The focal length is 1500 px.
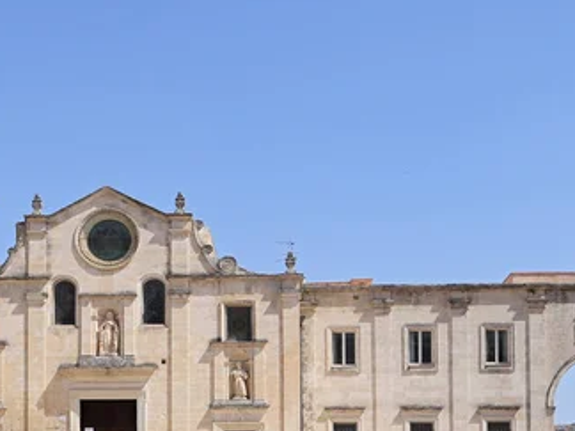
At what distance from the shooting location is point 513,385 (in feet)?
160

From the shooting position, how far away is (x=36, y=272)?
4858cm

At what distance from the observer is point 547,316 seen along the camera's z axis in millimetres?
49101

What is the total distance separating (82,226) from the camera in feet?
160

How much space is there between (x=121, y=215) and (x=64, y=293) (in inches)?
124

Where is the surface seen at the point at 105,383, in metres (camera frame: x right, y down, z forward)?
(-5.83, 5.41, 47.99)

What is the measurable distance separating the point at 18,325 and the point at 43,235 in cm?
305

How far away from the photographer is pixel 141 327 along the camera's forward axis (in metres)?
48.3

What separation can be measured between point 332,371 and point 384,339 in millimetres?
1961

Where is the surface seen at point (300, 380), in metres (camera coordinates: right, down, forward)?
(0.42, 5.27, 48.09)

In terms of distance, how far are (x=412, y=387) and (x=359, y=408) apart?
1858mm

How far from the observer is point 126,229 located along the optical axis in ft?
160

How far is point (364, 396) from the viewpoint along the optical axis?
48.6 metres

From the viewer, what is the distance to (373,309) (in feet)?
160

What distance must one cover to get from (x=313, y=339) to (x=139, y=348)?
18.5 ft

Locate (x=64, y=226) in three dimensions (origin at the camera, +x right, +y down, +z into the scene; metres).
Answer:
(-7.25, 0.35, 48.69)

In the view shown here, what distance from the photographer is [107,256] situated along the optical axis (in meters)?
48.7

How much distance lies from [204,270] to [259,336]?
2.78 m
